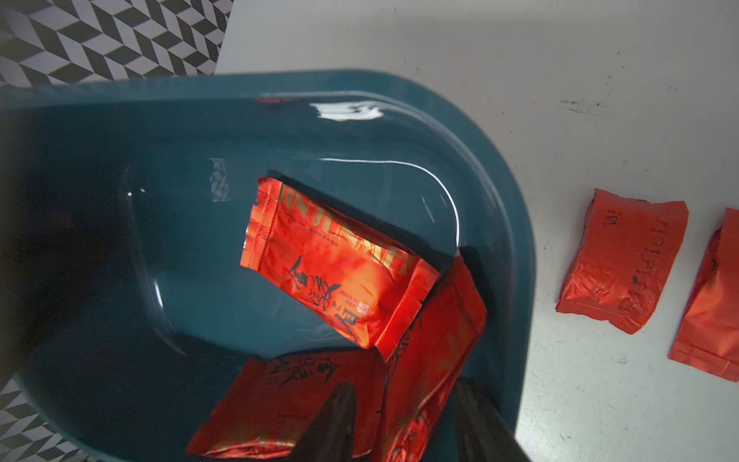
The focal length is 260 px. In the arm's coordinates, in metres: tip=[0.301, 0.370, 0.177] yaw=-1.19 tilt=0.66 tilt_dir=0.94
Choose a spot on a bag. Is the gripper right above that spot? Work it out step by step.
Bag: at (632, 236)
Where the gripper would land: (455, 311)
Offset right in the image ~ 0.128 m
Offset up in the image ~ 0.062 m
Image right, in the arm's axes = (cos(yaw), sin(yaw)) = (cos(-1.19), sin(-1.19)) = (0.372, -0.928)
Image up, in the arm's axes = (-sin(yaw), cos(yaw)) = (0.928, 0.372)
Move = offset right * image right + offset up * image up = 0.128 * (0.372, -0.928) + 0.062 * (0.928, 0.372) = (0.105, -0.096) m
New position = tip + move = (0.301, 0.370) + (0.105, -0.096) = (0.406, 0.274) m
Length of the move = sqrt(0.105**2 + (-0.096)**2) = 0.142 m
Lined up (within 0.02 m)? 0.142 >= 0.02, so no
